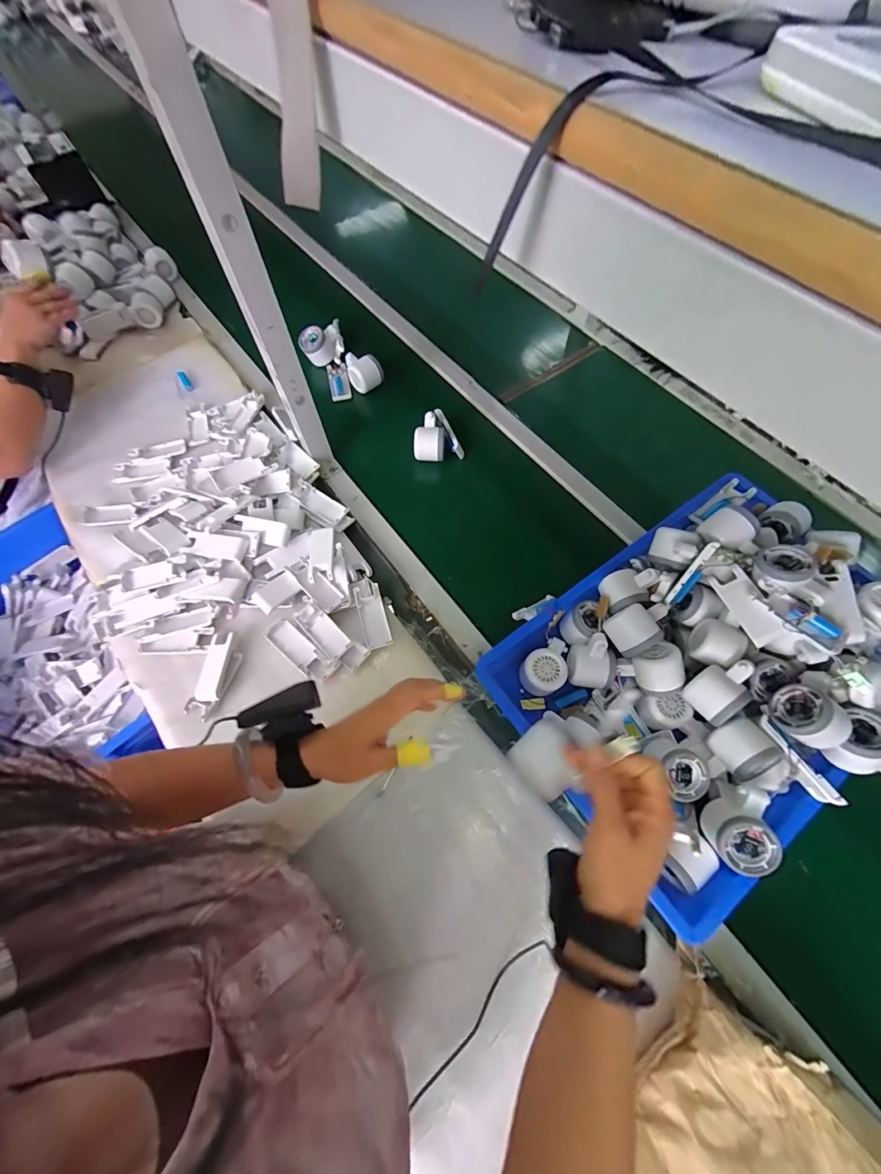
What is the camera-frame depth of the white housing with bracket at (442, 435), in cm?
76.1
